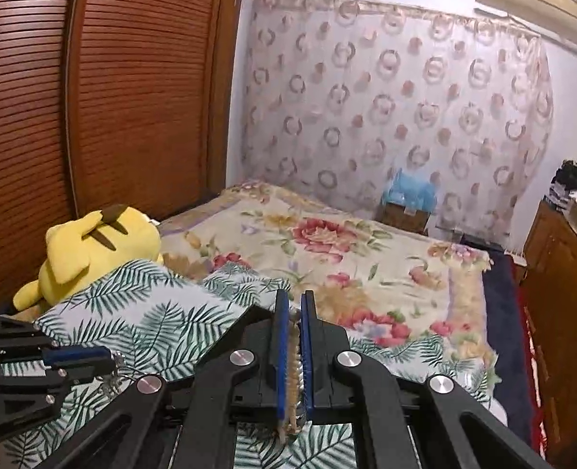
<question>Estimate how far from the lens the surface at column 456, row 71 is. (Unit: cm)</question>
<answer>149.3 cm.</answer>
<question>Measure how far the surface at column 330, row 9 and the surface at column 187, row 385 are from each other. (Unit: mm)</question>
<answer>2281 mm.</answer>
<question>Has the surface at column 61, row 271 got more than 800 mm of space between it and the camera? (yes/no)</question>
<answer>No.</answer>
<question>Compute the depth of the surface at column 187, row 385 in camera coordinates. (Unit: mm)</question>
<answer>71 mm.</answer>
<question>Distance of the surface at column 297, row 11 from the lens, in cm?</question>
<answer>172.7 cm.</answer>
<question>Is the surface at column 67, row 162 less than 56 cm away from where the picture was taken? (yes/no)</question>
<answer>No.</answer>
